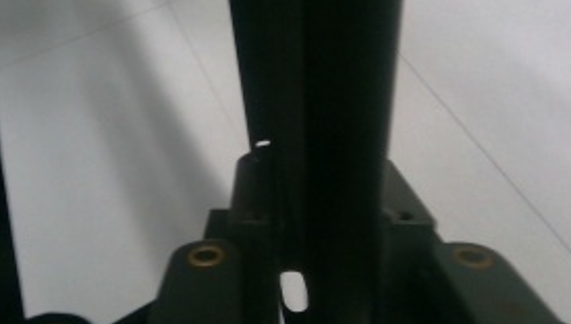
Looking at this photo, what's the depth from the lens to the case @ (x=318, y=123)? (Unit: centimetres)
5.4 cm.
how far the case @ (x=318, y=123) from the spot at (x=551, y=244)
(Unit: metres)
0.161 m.
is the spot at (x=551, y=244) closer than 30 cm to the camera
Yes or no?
Yes.
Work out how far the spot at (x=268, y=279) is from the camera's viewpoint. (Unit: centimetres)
7.7 cm.
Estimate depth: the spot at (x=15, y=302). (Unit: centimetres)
20.2 cm.
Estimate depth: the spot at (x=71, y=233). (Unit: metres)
0.194 m.
